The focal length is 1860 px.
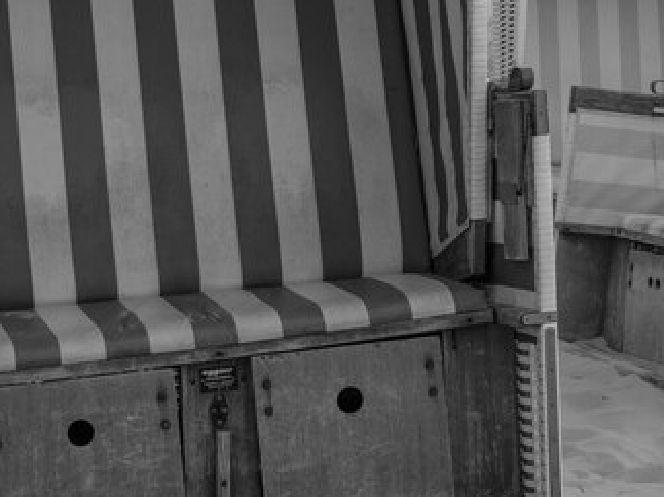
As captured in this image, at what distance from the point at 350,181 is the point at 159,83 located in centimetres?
51

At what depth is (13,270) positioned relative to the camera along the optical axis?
4243 millimetres

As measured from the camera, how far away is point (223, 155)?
4.39 metres

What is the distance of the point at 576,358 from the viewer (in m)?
5.59

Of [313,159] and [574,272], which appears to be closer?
[313,159]

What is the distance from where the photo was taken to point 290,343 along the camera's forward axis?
391 centimetres

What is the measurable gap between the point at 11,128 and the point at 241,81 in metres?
0.54

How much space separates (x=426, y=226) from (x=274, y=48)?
559 mm

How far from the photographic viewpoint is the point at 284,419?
3.98 m

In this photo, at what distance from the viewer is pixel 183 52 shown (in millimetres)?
4384

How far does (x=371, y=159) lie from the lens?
446 centimetres

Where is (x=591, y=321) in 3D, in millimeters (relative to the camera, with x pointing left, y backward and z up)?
(-814, -5826, -231)

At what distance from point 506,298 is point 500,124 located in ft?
1.26

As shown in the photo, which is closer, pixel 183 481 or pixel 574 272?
pixel 183 481

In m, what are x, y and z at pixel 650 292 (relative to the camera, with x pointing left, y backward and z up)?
(-0.96, -5.55, -0.13)

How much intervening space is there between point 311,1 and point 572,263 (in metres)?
1.70

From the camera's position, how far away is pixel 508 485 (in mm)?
4135

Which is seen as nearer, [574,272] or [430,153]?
[430,153]

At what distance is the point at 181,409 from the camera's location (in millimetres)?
3931

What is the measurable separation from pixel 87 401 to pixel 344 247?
0.83 metres

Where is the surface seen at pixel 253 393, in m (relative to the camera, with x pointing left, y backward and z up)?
(0.16, -3.96, -0.31)
